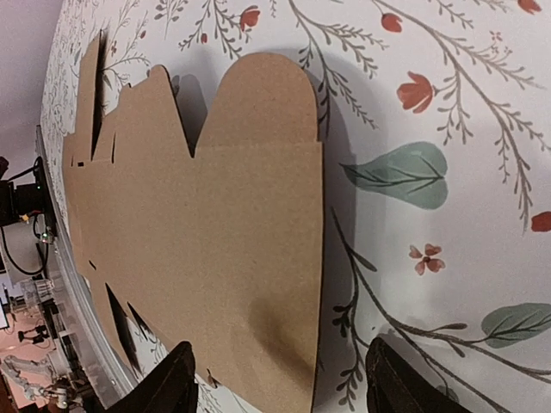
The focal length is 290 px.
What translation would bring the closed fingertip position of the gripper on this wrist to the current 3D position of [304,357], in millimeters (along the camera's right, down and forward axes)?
(9, 5, 8)

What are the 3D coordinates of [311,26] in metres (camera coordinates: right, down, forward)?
(0.012, -0.064, 0.092)

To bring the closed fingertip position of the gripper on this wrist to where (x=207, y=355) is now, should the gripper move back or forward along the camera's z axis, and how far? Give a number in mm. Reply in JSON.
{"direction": "forward", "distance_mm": 50}

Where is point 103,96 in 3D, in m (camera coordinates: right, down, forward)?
(-0.152, -0.095, 0.215)

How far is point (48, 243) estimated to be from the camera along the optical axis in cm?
44.9

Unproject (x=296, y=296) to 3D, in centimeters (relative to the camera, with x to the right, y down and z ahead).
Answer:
(0.7, 3.2, 9.8)

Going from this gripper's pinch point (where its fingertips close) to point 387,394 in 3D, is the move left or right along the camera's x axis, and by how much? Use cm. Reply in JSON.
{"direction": "right", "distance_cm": 3.3}

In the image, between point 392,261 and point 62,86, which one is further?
point 62,86

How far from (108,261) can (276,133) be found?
219mm

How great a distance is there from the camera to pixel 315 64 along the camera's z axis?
9.4cm

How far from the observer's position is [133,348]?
257mm

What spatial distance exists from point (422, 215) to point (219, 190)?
0.238 feet

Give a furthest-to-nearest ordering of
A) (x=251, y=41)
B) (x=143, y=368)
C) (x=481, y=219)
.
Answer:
(x=143, y=368) → (x=251, y=41) → (x=481, y=219)

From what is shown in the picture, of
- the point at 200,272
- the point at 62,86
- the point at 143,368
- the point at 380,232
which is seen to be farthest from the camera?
the point at 62,86

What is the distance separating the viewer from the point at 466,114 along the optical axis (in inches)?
2.65

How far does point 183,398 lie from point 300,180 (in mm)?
81

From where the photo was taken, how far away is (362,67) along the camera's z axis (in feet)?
0.275

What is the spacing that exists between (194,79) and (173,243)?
0.083 m

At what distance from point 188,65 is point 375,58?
9.8 cm

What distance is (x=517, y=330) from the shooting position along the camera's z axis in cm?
6.2

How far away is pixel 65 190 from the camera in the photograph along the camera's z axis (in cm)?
32.1

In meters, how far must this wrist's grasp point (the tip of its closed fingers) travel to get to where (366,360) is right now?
0.032

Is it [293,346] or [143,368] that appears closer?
[293,346]

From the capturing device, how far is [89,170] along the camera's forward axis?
0.234 metres

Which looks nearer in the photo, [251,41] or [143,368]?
[251,41]

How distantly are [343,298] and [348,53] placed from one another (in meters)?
0.084

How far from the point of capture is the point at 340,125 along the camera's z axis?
9.2 centimetres
